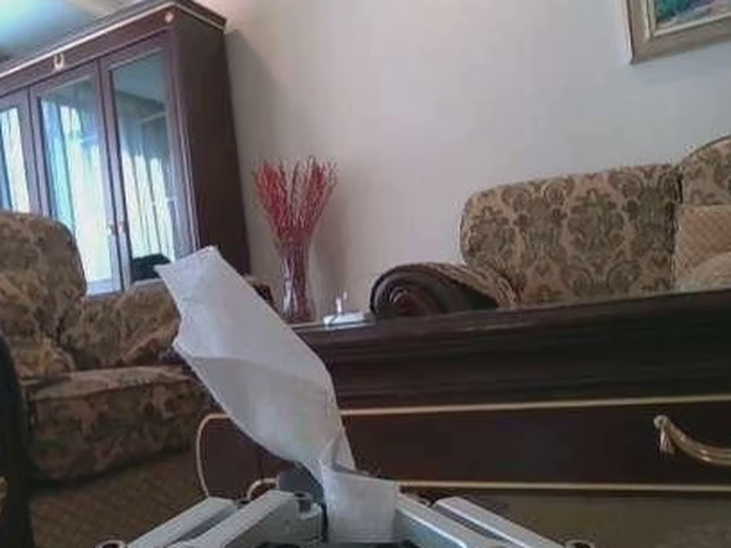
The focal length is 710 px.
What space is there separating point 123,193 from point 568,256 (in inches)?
81.05

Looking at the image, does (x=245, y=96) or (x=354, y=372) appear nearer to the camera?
(x=354, y=372)

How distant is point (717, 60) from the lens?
269.3 centimetres

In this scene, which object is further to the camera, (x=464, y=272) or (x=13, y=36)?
(x=13, y=36)

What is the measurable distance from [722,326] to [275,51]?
120.48 inches

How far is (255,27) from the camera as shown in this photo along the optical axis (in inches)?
137.76

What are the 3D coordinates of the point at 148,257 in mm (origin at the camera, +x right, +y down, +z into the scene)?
(-1033, -77, 3269)

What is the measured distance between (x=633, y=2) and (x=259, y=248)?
188.0cm

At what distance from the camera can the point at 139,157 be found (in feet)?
10.919

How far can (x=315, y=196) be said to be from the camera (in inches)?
127.91

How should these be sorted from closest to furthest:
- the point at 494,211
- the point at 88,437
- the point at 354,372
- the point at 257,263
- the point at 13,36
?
the point at 354,372
the point at 88,437
the point at 494,211
the point at 257,263
the point at 13,36

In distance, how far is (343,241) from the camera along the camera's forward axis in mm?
3277

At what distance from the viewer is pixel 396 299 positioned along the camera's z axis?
218.9 cm

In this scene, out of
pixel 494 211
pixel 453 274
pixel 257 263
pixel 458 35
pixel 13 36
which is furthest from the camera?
pixel 13 36

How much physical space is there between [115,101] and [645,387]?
3147 mm

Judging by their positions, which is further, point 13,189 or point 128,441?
point 13,189

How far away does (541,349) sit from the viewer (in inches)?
31.15

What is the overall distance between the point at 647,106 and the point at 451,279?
3.925 ft

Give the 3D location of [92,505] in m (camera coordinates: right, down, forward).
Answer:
(-0.541, 0.461, 1.319)

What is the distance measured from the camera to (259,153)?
3.478m

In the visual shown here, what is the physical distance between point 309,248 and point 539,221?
1.146 metres

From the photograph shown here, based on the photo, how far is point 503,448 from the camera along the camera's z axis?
0.820 meters

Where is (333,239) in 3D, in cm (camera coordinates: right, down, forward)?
(-15.5, -15.5, 330.0)
